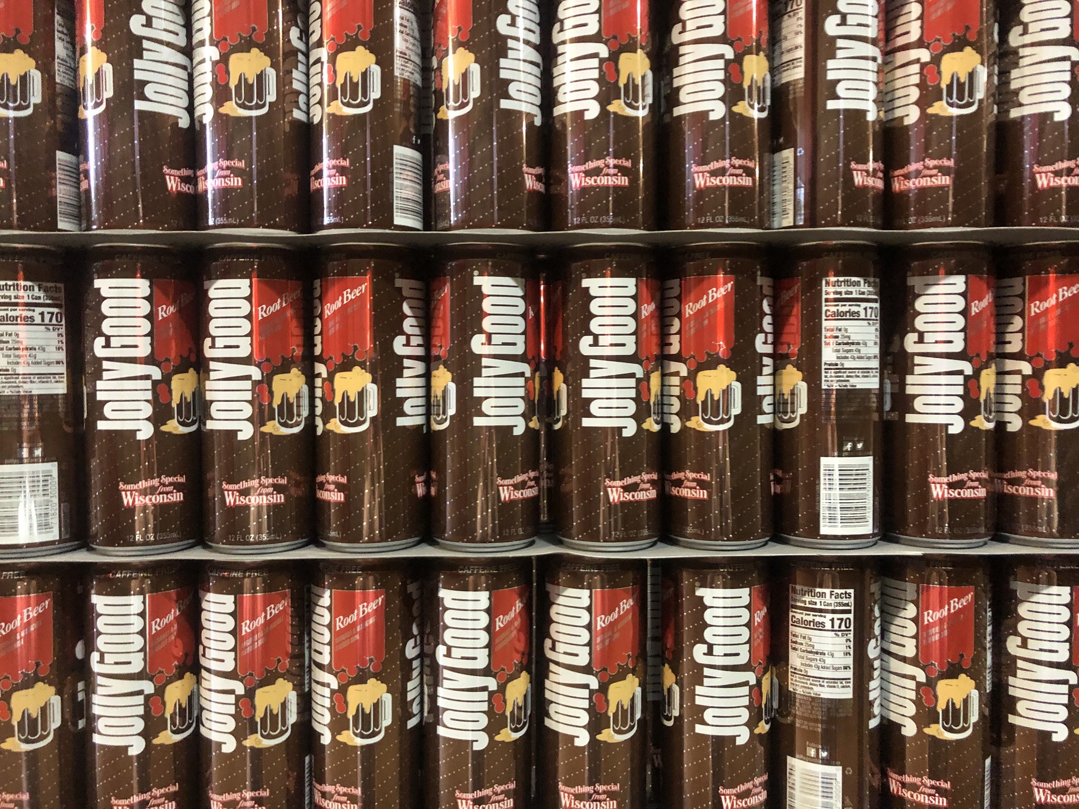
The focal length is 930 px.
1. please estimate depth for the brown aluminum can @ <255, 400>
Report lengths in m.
0.474
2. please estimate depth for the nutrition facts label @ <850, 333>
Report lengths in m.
0.479
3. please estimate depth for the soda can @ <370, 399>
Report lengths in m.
0.473
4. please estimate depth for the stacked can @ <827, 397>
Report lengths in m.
0.482
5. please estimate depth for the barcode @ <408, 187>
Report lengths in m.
0.466
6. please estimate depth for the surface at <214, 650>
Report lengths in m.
0.479
